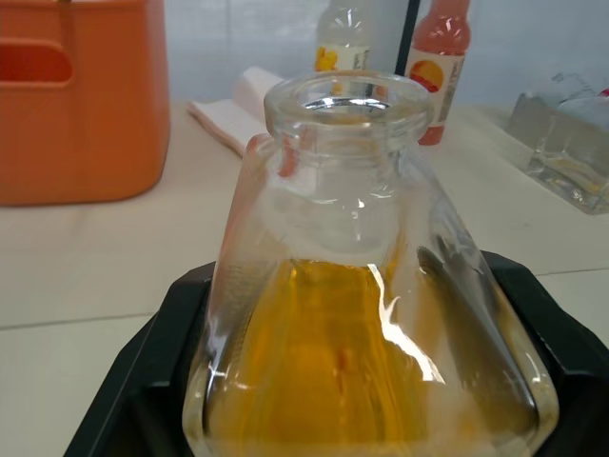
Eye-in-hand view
- Could you estimate how far the surface at (581, 346) is from the camera? Give it in m.
- 0.061 meters
- What's the distance to the surface at (344, 24) from the camera position? Give it in m.
- 0.403 meters
- So is the surface at (189, 344) further from the camera than 0.031 meters, would you say? (Y/N)
- Y
- Compare the surface at (581, 209) with the surface at (62, 23): which one is closer to the camera?
- the surface at (62, 23)
- What's the z-distance of the surface at (163, 186) from the camera? Give it in m.
- 0.345 meters
- Give the depth of the surface at (93, 53) relative to the camera. Give it in m.
- 0.246 meters
